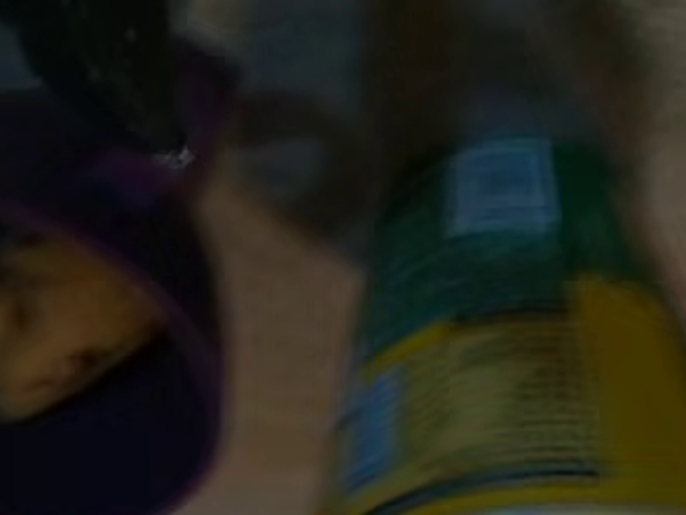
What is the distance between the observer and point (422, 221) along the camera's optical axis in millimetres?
186

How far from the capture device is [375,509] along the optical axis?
13.4 centimetres

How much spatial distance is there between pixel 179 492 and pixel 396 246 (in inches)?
2.51

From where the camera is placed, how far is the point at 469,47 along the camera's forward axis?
17.9 cm

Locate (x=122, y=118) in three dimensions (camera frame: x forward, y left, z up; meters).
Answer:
(0.097, 0.023, 0.014)

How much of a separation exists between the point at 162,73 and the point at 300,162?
9.2 centimetres

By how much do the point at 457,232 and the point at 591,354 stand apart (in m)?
0.042

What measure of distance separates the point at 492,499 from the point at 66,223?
0.075m

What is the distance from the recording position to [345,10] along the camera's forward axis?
17.5 centimetres

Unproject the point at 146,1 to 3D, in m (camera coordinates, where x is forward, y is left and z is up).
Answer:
(0.097, 0.020, 0.027)

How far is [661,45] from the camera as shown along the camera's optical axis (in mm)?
177

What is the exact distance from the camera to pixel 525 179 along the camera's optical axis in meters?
0.184

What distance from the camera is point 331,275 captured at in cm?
21.6

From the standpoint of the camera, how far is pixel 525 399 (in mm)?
135

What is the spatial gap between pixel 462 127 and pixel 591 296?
0.163 ft

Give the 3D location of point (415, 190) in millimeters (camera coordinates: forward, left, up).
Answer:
(194, -15, 14)

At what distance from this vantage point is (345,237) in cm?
20.9
